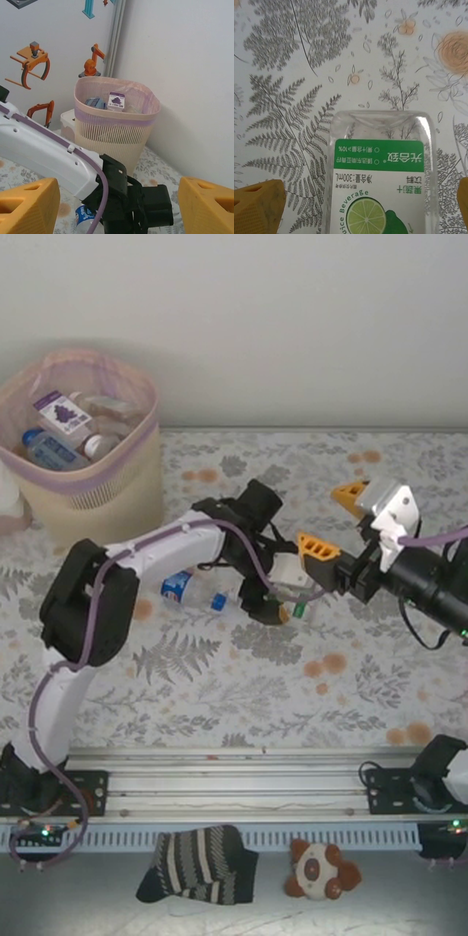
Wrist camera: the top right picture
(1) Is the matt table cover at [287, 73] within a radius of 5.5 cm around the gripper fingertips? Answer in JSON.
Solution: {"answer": false}
